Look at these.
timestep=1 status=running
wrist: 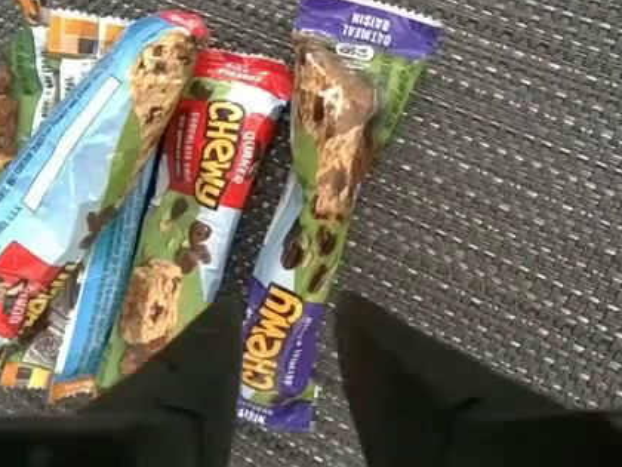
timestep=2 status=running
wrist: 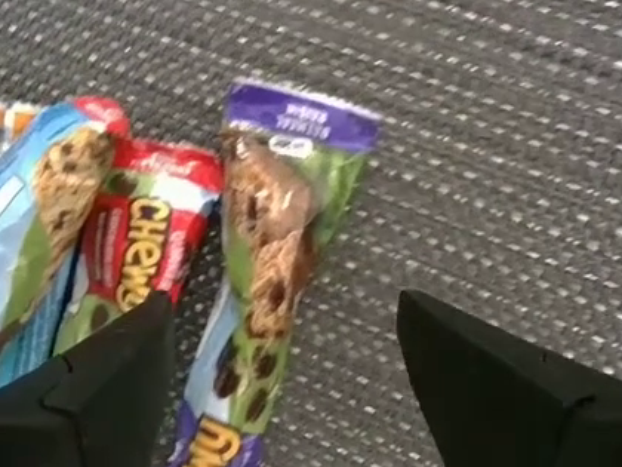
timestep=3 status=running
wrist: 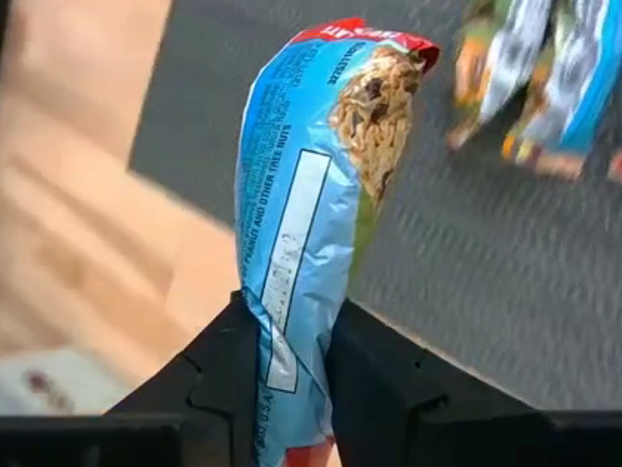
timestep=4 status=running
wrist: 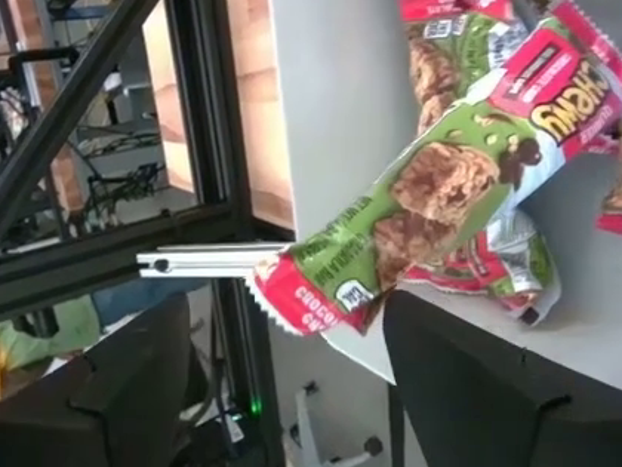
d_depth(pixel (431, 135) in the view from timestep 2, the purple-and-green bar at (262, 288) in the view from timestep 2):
25 mm
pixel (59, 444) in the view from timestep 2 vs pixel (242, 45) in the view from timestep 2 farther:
pixel (242, 45) in the view from timestep 2
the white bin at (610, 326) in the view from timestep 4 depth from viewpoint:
197 mm
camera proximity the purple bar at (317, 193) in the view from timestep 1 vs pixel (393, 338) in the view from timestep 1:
pixel (393, 338) in the view from timestep 1
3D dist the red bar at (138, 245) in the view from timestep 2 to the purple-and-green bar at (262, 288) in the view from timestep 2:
38 mm
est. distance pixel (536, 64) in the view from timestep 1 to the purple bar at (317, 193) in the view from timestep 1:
76 mm
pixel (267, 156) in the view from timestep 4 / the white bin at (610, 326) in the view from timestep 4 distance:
248 mm
